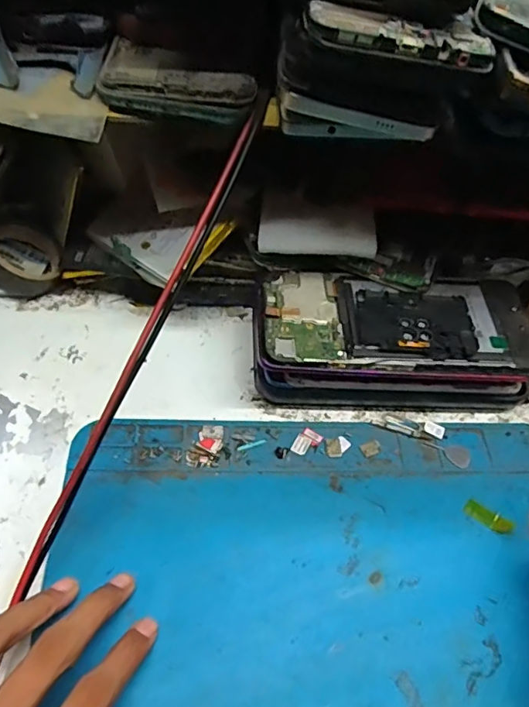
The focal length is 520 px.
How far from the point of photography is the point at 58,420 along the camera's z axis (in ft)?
1.022

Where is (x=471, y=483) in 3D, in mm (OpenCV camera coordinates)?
(122, 77, 307)

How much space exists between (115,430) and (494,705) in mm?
239

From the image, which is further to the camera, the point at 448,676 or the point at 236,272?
the point at 236,272

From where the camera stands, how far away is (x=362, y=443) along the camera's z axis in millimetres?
317

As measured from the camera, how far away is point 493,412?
344mm

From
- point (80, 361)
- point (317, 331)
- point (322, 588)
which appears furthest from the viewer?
point (80, 361)

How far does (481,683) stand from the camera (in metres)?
0.243

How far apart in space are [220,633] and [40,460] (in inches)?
5.45

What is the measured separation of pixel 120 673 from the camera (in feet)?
0.700

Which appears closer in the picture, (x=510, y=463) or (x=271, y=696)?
(x=271, y=696)

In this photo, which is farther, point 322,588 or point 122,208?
point 122,208

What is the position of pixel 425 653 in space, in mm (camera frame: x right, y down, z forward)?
(78, 146, 249)

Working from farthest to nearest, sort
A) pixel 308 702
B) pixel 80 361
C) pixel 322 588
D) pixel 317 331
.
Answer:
pixel 80 361 > pixel 317 331 > pixel 322 588 > pixel 308 702

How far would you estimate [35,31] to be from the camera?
0.853 feet

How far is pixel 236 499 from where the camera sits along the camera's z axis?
28.9cm

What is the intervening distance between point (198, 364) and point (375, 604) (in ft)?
0.583

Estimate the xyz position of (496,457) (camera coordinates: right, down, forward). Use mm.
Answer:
(142, 64, 319)

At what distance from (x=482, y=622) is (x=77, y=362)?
0.279m

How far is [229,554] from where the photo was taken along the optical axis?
0.269 meters

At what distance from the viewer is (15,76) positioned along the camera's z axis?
0.250 metres

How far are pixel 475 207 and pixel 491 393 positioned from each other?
0.114m

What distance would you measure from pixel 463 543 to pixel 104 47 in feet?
1.041
